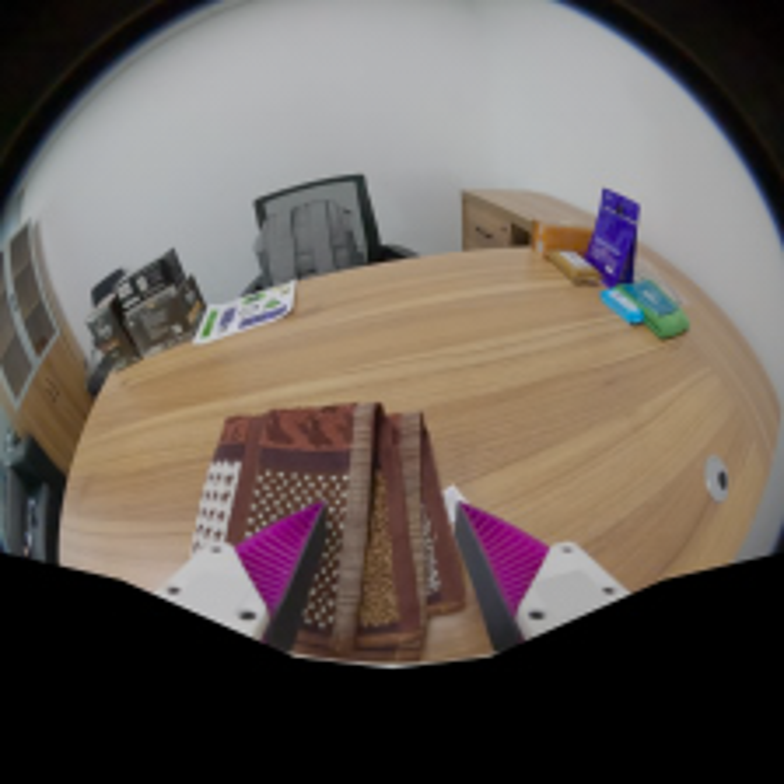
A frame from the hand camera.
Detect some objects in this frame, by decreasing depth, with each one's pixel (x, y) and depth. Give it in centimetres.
black mesh office chair: [327, 225], 84.3 cm
gray backpack: [313, 239], 84.0 cm
brown cardboard box: [572, 239], 51.5 cm
white printed paper: [267, 306], 49.4 cm
black box: [169, 316], 41.8 cm
purple pouch bag: [614, 243], 41.0 cm
blue tissue packet: [614, 299], 39.4 cm
brown patterned cloth: [390, 561], 17.7 cm

